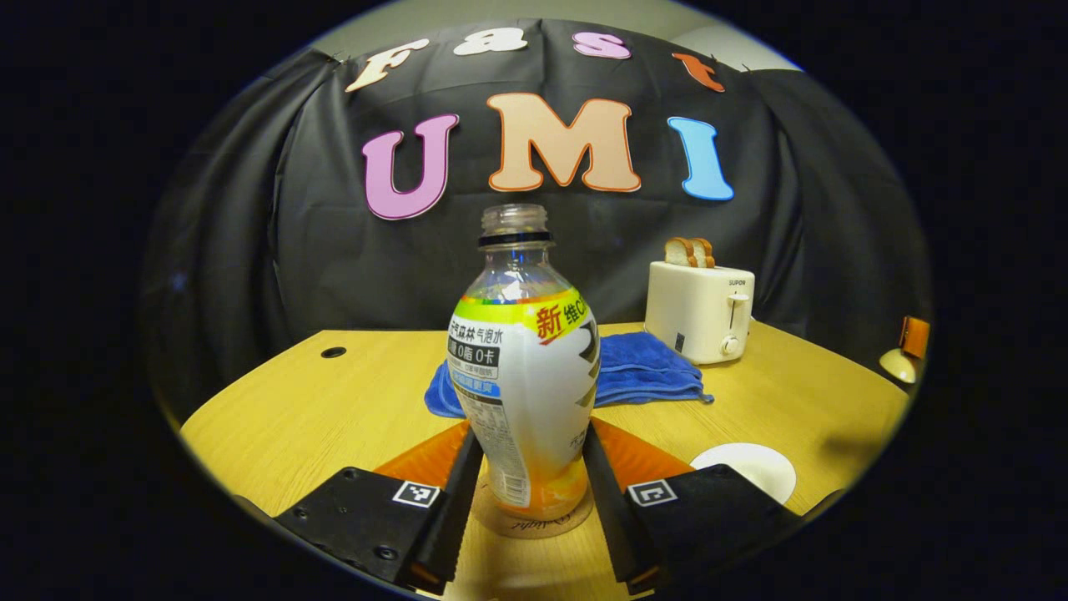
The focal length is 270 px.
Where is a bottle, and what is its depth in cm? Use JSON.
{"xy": [524, 340], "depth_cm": 8.1}
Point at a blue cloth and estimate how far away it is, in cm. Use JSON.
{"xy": [647, 374], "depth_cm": 28.6}
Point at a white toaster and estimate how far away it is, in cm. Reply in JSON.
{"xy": [698, 305], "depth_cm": 33.2}
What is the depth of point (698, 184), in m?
0.55
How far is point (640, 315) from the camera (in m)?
0.63
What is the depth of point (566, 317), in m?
0.09
